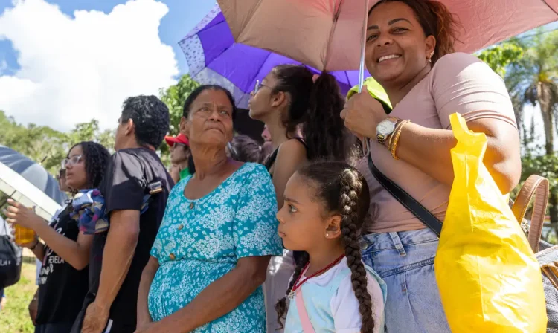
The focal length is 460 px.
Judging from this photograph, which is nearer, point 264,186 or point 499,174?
point 499,174

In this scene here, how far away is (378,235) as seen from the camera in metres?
1.78

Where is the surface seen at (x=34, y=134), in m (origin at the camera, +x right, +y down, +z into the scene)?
(-27.31, -3.62, 51.16)

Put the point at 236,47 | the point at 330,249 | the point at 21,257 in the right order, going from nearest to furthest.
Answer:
the point at 330,249
the point at 236,47
the point at 21,257

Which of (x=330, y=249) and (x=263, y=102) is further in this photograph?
(x=263, y=102)

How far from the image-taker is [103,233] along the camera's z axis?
278 cm

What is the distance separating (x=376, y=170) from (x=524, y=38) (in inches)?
628

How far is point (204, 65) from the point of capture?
3.70 meters

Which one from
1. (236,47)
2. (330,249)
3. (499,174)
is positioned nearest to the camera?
(499,174)

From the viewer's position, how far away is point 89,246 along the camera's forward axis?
303 centimetres

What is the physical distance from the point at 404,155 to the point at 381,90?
1368 mm

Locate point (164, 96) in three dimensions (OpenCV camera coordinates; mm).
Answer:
(-2837, -1747, 11375)

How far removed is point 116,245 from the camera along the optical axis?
8.28ft

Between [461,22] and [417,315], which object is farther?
[461,22]

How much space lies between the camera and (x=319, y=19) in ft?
8.46

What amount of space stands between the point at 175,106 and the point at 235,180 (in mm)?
8666

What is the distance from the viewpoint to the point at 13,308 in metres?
8.60

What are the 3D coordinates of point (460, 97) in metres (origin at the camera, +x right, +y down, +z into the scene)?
(0.63, -0.24, 1.58)

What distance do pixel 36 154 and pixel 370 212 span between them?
44.5m

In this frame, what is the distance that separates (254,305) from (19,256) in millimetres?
3572

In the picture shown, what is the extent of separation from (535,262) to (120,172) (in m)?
2.20

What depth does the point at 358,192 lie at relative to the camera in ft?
6.04

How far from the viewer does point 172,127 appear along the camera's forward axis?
10375 mm
